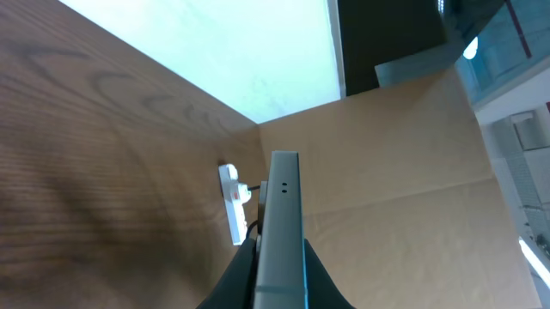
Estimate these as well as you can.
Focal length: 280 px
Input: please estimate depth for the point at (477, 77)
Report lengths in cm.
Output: about 291.3 centimetres
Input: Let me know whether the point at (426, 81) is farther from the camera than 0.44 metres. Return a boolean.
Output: true
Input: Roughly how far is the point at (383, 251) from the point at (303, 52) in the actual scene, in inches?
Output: about 28.1 inches
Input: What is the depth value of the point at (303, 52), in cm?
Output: about 67.6 centimetres
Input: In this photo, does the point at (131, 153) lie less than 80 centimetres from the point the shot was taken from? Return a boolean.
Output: true
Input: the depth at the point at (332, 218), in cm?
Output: about 102.4 centimetres
